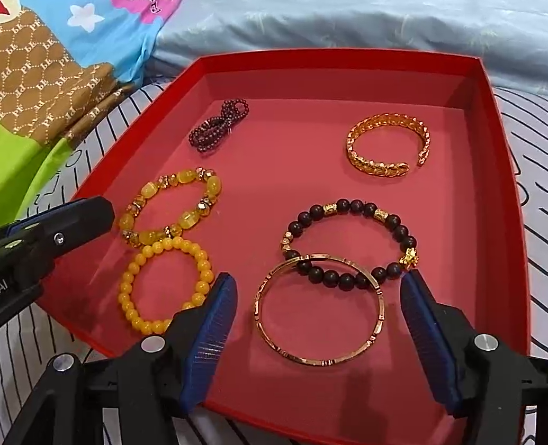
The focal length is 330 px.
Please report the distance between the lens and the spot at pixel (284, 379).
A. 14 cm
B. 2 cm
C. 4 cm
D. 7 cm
A

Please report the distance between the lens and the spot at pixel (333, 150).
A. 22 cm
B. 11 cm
A

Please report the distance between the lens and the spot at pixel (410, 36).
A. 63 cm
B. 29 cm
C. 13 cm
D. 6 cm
B

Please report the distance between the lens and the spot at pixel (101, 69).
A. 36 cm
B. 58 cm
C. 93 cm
A

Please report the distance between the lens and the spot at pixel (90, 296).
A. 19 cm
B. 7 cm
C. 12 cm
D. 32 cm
A

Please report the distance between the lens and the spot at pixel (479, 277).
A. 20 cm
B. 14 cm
B

